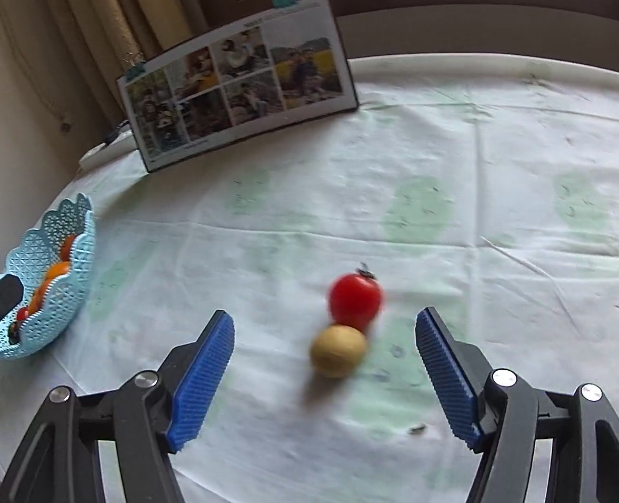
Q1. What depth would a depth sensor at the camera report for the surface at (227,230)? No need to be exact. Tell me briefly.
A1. 257mm from the camera.

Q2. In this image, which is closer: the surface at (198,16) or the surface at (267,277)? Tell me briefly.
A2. The surface at (267,277) is closer to the camera.

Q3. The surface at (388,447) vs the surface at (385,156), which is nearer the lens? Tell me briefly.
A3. The surface at (388,447) is the nearer one.

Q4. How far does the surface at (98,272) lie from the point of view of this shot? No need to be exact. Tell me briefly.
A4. About 282mm from the camera.

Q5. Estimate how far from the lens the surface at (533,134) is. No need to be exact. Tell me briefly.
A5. Roughly 221mm.

